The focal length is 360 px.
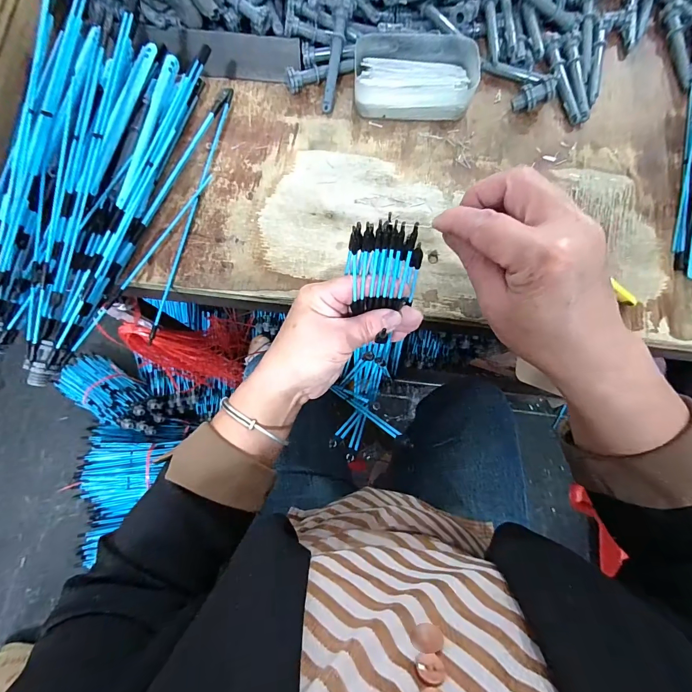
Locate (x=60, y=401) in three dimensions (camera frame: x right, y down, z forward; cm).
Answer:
(-86.7, 16.7, 110.0)

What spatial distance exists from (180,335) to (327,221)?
33.7 centimetres

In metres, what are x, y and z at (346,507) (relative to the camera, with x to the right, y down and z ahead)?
(0.000, 0.174, 0.388)

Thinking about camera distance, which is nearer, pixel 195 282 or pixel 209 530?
pixel 209 530

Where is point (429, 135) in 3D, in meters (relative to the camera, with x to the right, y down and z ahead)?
(0.086, -0.218, 0.373)

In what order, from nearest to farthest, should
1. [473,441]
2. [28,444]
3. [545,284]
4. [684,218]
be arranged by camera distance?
1. [545,284]
2. [684,218]
3. [473,441]
4. [28,444]

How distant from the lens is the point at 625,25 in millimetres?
401

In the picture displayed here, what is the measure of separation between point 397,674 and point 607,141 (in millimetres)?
492

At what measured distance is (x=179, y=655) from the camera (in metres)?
0.157

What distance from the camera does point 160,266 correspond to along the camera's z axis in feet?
1.102

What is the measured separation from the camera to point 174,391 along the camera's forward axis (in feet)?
3.164

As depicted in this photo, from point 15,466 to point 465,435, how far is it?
1344 millimetres

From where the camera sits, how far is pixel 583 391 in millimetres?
189

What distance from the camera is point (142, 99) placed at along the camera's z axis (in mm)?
317

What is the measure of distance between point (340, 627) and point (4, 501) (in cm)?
141.3

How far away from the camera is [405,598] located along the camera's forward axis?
18.1 cm

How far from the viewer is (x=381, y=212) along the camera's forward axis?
0.353 m

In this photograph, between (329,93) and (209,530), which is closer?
(209,530)

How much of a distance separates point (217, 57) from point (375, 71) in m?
0.163

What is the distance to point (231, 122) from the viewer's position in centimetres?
37.1

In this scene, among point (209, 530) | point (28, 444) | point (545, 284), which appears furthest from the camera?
point (28, 444)

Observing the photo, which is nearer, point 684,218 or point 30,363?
point 30,363

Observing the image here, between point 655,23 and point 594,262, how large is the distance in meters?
0.473
